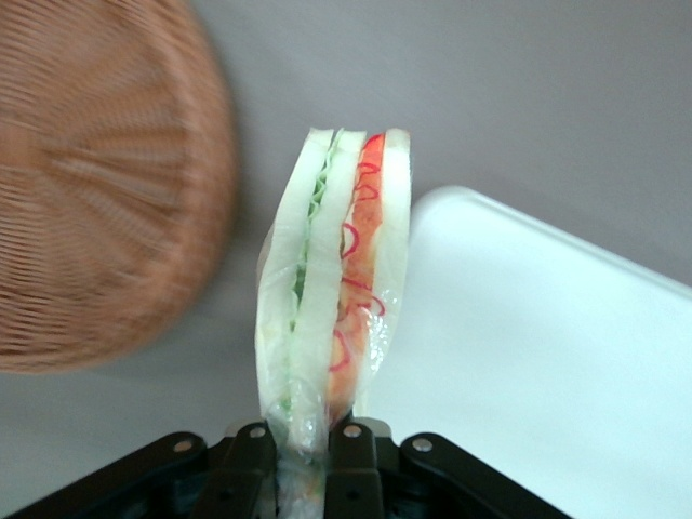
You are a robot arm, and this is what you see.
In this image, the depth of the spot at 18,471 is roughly 36.6 centimetres.
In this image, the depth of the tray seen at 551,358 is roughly 33.8 centimetres.
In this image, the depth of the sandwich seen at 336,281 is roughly 13.7 centimetres.
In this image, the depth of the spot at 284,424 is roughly 12.4 centimetres.
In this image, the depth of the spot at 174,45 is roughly 22.4 centimetres.
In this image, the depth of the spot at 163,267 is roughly 28.7 centimetres.
